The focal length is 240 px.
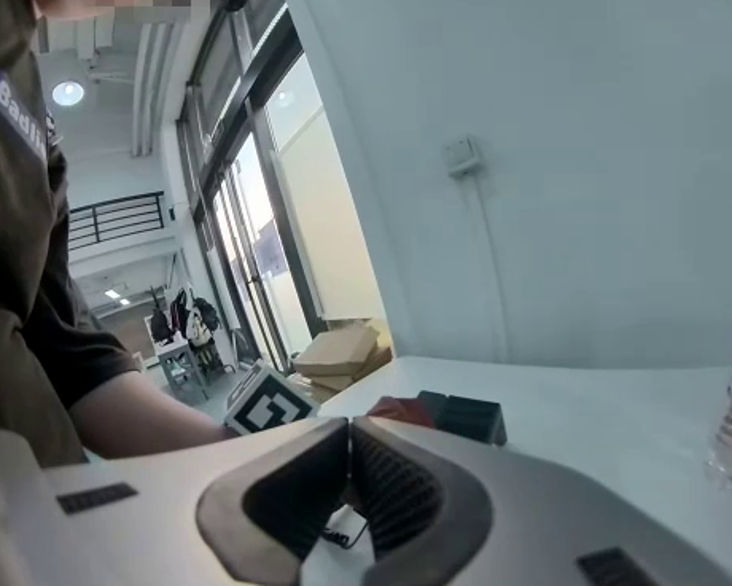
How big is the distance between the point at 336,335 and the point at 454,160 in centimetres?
65.4

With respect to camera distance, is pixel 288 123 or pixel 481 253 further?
pixel 288 123

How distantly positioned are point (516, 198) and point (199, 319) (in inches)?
139.10

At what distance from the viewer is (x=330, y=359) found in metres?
0.742

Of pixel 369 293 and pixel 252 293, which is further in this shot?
pixel 252 293

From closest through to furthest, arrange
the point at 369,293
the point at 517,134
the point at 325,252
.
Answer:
the point at 517,134, the point at 369,293, the point at 325,252

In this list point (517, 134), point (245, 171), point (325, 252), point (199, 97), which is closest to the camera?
point (517, 134)

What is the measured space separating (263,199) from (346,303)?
3.464 feet

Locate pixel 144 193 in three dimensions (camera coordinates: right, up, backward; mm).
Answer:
(-3680, 1723, -2920)

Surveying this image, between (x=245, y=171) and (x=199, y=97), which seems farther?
(x=199, y=97)

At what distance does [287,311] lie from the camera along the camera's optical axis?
1924mm

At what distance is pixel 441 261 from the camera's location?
657mm

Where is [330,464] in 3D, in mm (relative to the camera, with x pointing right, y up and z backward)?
(-13, -69, -83)

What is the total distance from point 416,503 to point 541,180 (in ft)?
2.026

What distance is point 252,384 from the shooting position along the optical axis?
0.618 ft

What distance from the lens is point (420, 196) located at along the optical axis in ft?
2.097

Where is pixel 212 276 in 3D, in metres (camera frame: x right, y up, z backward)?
(-2.258, 0.259, -3.135)

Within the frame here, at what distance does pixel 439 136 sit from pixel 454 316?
48.7cm

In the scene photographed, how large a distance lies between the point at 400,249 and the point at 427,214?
0.135 meters

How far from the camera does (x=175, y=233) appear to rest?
2996mm

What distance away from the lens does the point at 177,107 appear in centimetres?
236.7

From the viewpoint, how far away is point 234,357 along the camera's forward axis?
3.327 m

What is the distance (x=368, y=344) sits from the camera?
746mm
